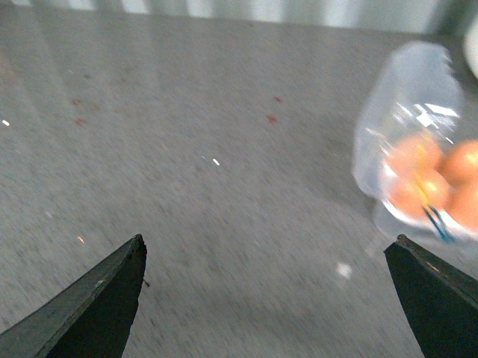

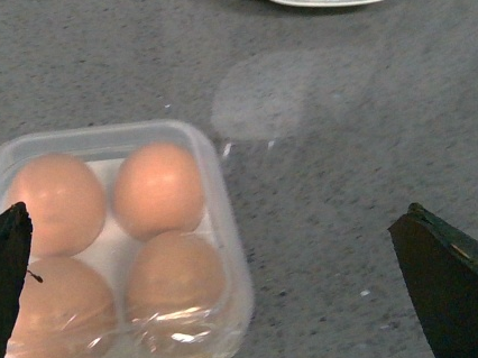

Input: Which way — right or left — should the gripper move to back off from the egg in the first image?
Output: left
